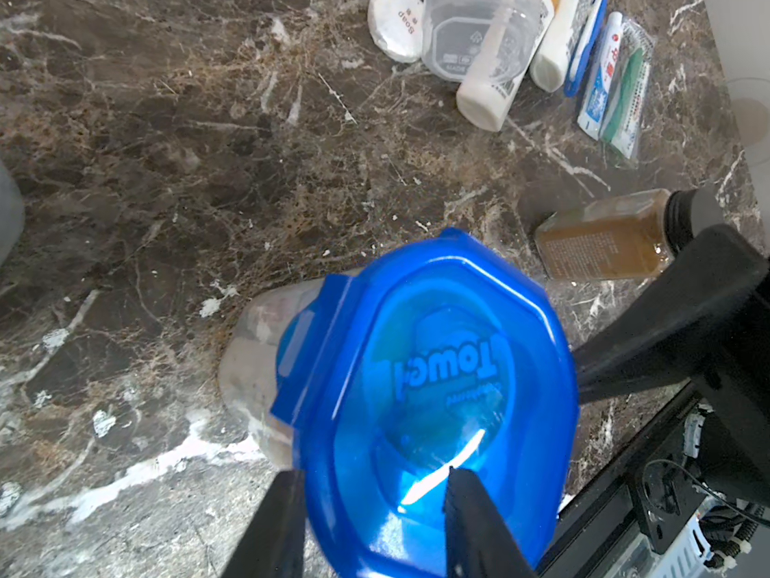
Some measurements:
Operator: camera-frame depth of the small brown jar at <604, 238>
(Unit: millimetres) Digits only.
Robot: 298
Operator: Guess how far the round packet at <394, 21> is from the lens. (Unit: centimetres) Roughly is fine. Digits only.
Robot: 29
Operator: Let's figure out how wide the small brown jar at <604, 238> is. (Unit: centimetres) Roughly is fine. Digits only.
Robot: 5
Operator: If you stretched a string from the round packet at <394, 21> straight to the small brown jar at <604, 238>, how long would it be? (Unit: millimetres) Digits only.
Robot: 187
